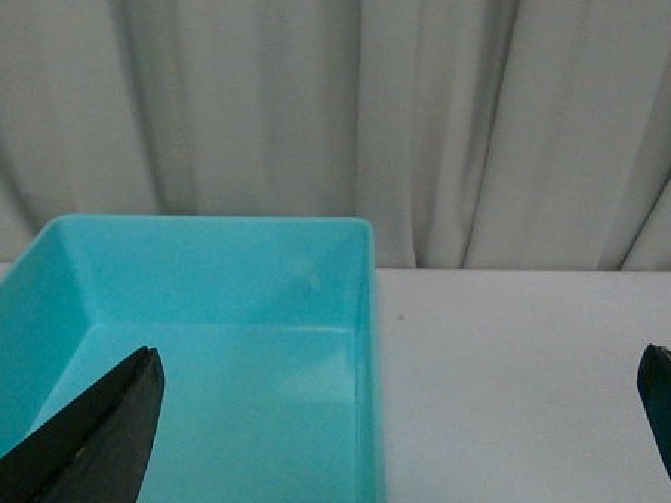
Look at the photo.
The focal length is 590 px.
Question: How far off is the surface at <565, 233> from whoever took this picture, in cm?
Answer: 53.5 cm, roughly.

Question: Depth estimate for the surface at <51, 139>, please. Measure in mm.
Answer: About 490 mm.

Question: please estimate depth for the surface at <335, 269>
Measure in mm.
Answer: Maybe 453 mm.

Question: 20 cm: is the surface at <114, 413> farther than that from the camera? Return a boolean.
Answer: False

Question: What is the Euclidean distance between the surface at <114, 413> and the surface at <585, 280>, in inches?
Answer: I'd say 21.4 in.

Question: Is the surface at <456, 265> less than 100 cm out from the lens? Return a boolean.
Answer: True

